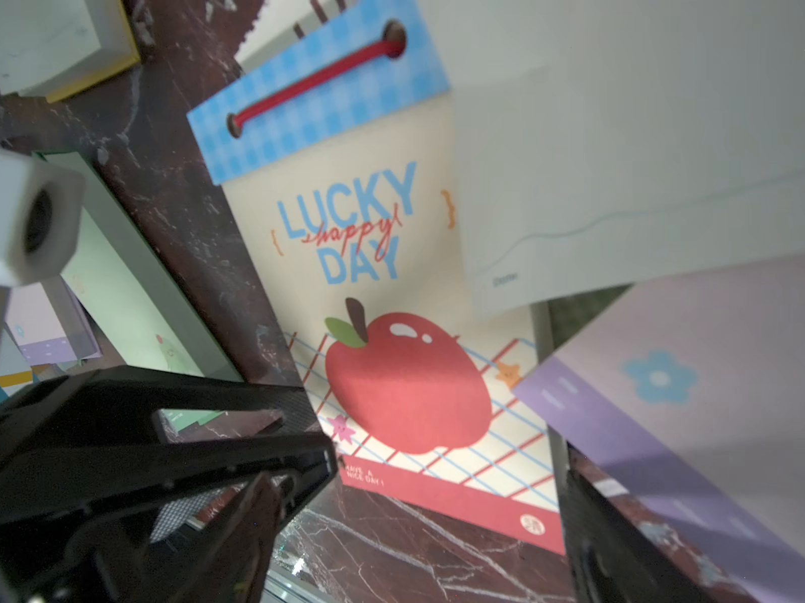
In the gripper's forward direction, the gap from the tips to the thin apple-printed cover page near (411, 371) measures 0.02 m.
